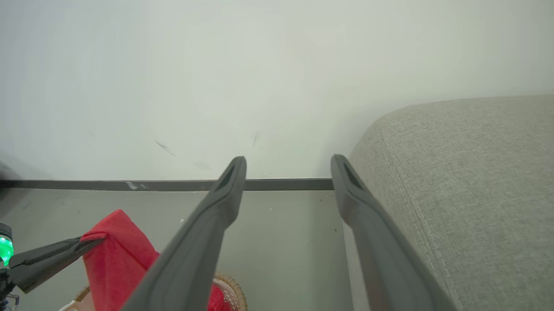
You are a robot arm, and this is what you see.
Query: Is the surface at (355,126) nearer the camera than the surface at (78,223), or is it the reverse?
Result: The surface at (355,126), it seems.
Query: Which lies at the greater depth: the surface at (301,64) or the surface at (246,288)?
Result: The surface at (246,288) is further away.
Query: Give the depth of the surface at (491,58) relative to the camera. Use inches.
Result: Looks like 13.0 inches.
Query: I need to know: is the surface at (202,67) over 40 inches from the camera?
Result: no
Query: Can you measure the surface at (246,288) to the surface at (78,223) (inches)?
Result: Looks like 22.3 inches.
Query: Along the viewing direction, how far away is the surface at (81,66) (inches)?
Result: It's about 16.7 inches away.
